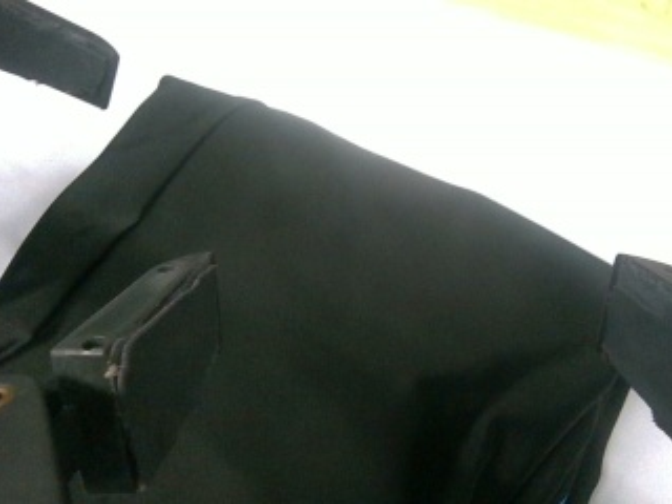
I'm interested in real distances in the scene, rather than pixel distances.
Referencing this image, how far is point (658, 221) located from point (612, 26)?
15.7 centimetres

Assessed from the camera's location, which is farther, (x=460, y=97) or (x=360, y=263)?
(x=460, y=97)

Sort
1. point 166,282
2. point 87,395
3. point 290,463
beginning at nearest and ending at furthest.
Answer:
point 87,395 < point 166,282 < point 290,463

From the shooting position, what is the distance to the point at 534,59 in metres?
0.21

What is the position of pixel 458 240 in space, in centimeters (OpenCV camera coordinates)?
(4.4, -0.4, 16.3)

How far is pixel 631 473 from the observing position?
120 mm

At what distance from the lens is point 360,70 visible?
9.16 inches

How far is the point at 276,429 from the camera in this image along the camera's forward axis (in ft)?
0.47

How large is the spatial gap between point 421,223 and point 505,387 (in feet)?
0.21

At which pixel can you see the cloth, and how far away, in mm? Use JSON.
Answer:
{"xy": [339, 240], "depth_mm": 171}

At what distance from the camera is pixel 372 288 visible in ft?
0.52

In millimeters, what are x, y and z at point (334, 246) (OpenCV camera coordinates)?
(0, -2, 169)

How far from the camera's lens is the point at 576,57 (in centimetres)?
21.1

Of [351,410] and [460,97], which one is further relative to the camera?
[460,97]

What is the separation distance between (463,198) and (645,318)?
10.2 centimetres

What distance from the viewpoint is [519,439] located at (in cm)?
12.6

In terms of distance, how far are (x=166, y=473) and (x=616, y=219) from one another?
17.5cm

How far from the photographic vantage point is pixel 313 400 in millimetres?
144
